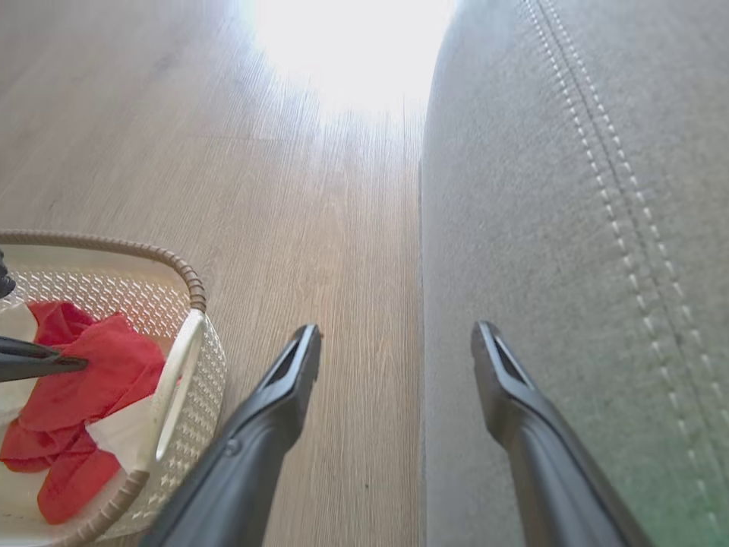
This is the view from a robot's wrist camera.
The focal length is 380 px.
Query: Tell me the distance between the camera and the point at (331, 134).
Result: About 0.657 m
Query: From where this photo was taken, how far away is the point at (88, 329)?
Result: About 0.394 m
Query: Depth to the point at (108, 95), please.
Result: About 0.703 m
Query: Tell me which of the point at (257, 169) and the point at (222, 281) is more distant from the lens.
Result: The point at (257, 169)
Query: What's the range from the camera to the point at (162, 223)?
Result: About 0.542 m
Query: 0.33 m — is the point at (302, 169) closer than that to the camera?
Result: No
